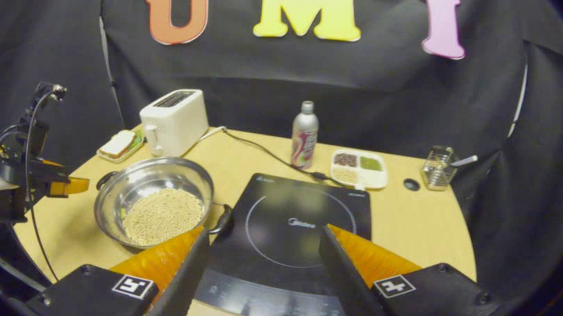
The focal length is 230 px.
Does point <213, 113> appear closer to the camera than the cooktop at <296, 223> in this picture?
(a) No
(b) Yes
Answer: a
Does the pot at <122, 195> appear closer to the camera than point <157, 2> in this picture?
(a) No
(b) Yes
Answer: b
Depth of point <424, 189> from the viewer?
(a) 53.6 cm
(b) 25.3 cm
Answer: a
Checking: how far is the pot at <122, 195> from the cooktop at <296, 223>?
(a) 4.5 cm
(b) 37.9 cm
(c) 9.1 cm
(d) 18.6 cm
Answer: b
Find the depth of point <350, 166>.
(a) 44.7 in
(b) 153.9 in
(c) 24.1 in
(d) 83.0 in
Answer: c
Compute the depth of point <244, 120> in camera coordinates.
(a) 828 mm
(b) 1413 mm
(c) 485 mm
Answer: a
